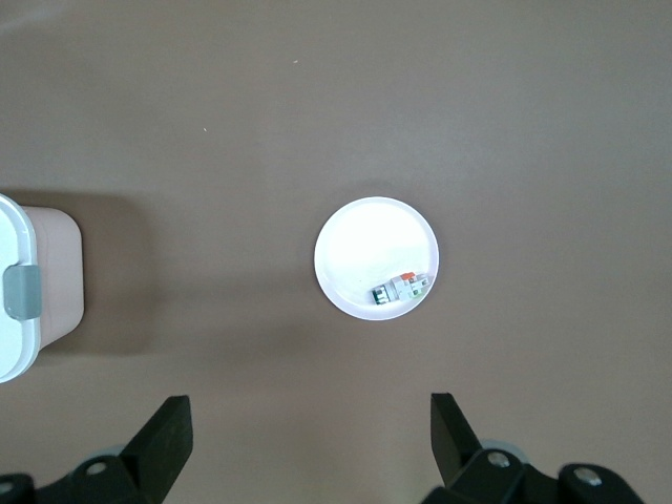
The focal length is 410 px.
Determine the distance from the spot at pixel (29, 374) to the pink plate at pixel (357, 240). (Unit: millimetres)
573 millimetres
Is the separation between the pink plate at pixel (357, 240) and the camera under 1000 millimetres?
Yes
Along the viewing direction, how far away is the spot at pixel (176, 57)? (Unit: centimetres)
59.6 centimetres
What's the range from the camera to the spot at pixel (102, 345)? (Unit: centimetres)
64.6 centimetres
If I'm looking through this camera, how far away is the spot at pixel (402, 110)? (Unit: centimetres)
59.7 centimetres
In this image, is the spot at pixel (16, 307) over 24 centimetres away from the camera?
Yes
